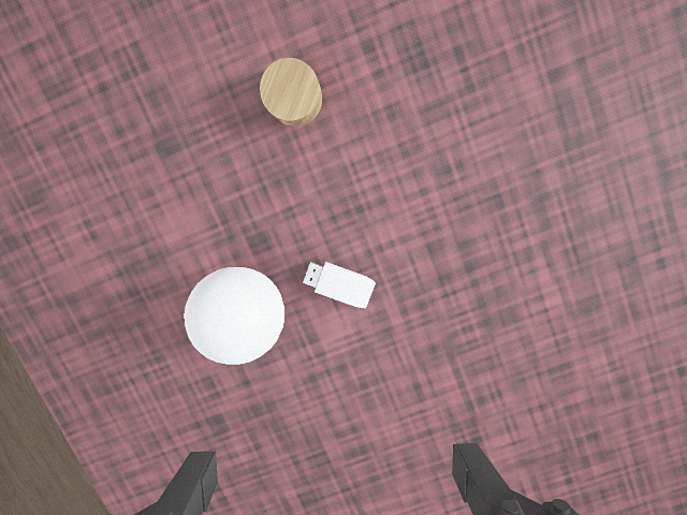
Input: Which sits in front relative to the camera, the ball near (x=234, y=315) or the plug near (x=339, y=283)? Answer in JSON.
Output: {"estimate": "ball"}
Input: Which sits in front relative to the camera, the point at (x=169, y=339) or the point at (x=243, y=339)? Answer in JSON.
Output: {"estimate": "point at (x=243, y=339)"}
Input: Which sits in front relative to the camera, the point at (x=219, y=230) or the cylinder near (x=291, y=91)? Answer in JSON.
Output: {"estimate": "cylinder near (x=291, y=91)"}
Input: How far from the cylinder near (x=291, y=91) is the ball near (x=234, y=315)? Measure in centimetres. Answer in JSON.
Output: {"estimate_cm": 12.5}
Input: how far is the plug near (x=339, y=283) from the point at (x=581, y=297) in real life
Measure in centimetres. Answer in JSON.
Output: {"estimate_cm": 15.7}
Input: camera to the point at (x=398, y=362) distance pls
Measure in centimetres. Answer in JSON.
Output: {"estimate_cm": 26.8}
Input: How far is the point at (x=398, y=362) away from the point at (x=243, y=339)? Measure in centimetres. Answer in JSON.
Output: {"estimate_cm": 11.1}
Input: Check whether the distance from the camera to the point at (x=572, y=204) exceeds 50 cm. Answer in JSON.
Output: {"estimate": false}
